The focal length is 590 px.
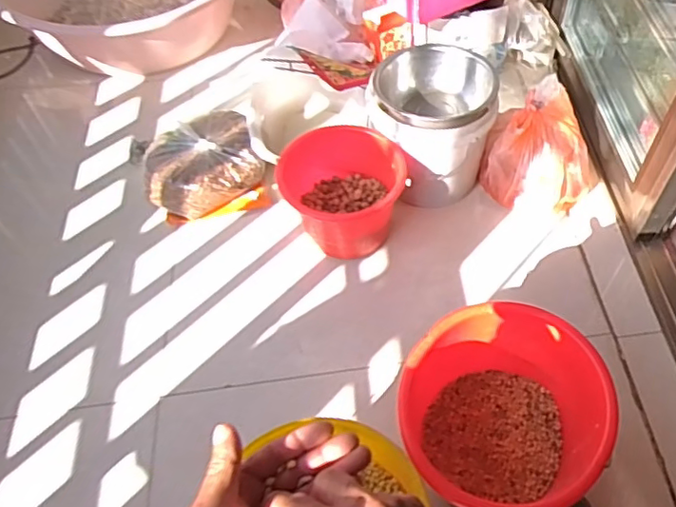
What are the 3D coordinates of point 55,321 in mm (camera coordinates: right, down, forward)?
(-467, 117, 1138)

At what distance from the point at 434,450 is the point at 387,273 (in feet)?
1.19

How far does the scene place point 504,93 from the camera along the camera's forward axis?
4.643ft

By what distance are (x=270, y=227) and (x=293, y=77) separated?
35.2 centimetres

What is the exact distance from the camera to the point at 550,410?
882 millimetres

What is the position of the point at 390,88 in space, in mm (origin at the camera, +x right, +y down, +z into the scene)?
(102, -306, 1096)

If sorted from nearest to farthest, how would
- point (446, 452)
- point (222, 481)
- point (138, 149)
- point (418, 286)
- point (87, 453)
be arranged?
point (222, 481) < point (446, 452) < point (87, 453) < point (418, 286) < point (138, 149)

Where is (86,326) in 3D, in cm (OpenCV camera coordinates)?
(-41.8, 12.6, 113.6)

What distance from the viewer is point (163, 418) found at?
1032 millimetres

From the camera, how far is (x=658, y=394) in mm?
935

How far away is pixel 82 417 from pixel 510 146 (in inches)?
33.78

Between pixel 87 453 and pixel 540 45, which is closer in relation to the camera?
pixel 87 453

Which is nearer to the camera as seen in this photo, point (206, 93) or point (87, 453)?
point (87, 453)

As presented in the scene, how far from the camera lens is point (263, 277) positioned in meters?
1.16

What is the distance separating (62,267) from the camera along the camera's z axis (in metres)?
1.21

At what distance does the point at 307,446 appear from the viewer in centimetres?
46.4

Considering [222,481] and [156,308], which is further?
[156,308]

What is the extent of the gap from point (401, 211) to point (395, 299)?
0.562 feet

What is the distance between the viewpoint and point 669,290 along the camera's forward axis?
1.04 m

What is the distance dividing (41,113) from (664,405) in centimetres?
213.5

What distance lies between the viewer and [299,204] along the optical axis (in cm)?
110.5

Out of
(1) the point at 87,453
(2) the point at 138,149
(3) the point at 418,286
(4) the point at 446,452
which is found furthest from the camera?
(2) the point at 138,149

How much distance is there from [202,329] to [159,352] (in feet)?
0.25
